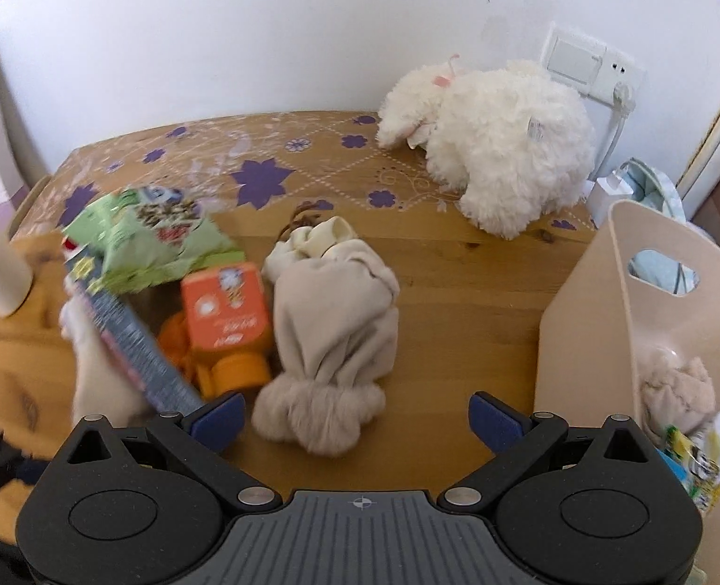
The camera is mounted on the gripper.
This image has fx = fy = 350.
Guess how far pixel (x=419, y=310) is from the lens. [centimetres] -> 25.1
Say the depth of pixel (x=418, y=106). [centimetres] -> 31.8
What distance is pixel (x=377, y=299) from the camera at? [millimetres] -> 174
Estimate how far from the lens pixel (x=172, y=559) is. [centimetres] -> 3.5
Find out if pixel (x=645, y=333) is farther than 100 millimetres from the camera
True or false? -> true
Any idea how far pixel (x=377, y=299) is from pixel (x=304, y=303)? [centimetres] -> 3.7
